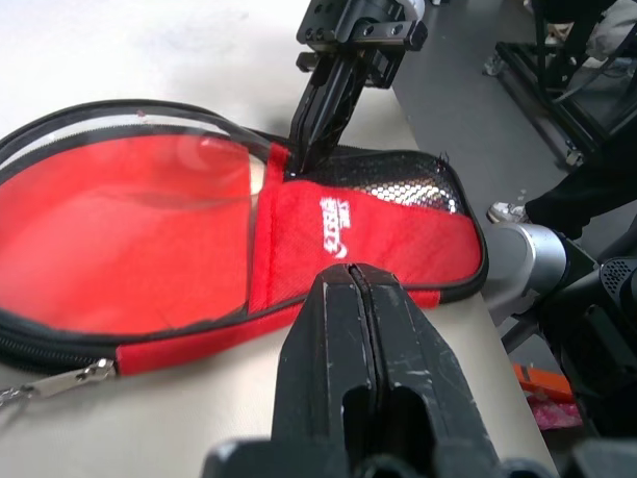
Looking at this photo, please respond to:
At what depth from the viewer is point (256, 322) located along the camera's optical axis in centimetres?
19.7

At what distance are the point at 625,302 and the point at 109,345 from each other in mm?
310

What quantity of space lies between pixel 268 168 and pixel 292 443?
227mm

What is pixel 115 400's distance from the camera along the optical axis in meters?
0.179

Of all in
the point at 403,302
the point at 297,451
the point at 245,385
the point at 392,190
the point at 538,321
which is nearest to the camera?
the point at 297,451

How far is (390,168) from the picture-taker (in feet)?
0.896

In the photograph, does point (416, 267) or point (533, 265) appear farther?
point (533, 265)

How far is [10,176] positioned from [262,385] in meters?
0.175

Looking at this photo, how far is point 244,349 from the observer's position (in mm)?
200

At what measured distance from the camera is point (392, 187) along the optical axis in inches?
10.30

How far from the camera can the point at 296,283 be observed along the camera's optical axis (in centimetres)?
20.4

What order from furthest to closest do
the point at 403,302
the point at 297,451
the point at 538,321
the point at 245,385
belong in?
the point at 538,321
the point at 245,385
the point at 403,302
the point at 297,451

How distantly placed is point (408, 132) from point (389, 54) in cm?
8.4

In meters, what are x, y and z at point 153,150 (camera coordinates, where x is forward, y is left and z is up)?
(0.259, 0.105, 0.057)

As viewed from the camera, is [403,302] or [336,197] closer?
[403,302]

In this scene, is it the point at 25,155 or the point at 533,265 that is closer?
the point at 25,155

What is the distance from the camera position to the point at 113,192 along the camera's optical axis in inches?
9.51

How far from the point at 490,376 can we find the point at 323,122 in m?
0.180

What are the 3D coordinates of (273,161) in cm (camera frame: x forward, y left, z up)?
(26.8, 3.0, 5.1)

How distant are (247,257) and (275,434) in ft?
0.546

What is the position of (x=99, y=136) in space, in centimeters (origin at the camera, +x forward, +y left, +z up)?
(25.5, 13.9, 6.5)

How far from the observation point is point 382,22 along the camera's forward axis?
8.97 inches

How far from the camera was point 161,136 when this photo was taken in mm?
266
